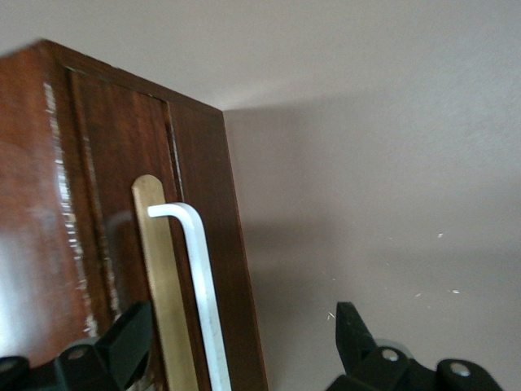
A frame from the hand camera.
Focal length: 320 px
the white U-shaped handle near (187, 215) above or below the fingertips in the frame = above
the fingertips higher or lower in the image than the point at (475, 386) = higher
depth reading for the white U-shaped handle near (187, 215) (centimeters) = 19.5
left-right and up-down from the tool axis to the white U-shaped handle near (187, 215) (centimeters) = left by 3.6 / up by 4.9
